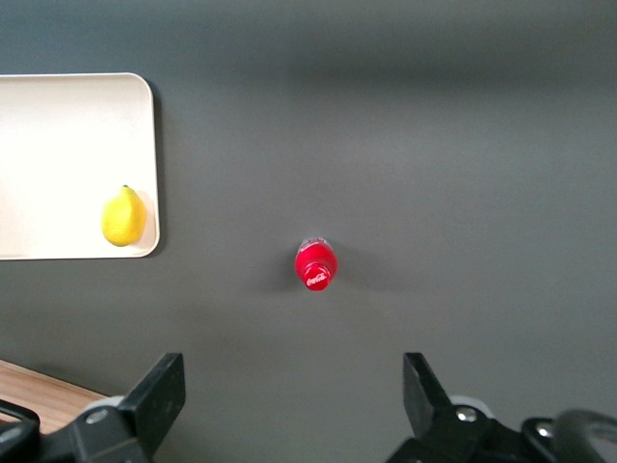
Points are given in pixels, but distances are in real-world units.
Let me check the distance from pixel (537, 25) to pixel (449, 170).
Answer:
About 24 cm.
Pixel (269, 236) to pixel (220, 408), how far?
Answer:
About 28 cm.
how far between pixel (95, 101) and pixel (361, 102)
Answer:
About 39 cm.
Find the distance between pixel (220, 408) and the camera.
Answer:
About 58 cm.
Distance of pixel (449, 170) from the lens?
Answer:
About 55 cm.
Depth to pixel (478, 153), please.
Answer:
About 55 cm.
